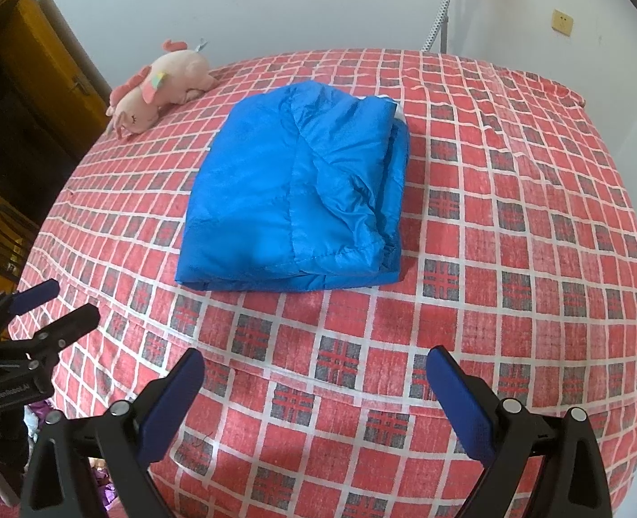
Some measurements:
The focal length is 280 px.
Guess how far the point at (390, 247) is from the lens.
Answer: 228 mm.
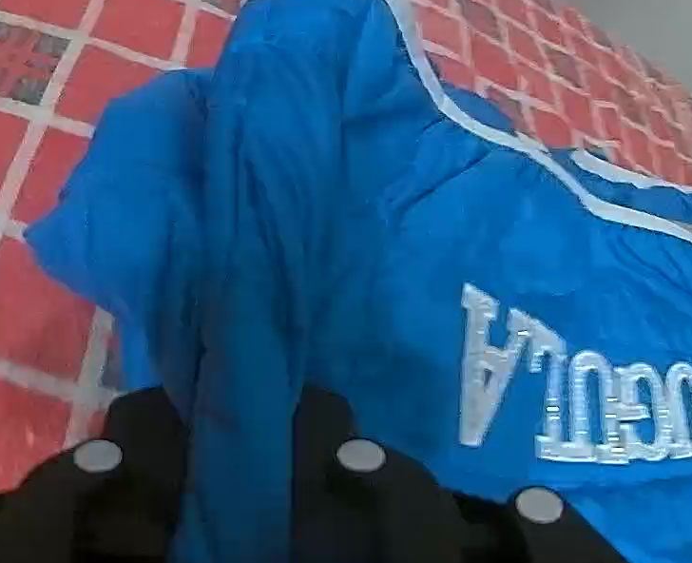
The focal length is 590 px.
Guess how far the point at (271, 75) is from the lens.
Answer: 139 mm.
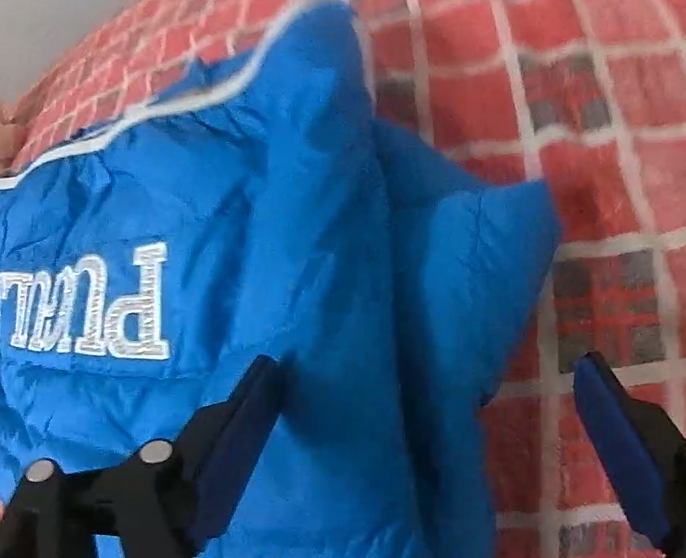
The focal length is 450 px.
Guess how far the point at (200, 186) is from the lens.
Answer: 185 mm.
